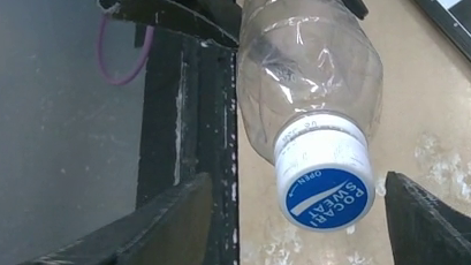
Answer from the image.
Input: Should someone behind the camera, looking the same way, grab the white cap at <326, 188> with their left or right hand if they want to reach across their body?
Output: Left
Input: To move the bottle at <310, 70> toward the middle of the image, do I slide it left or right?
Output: Left
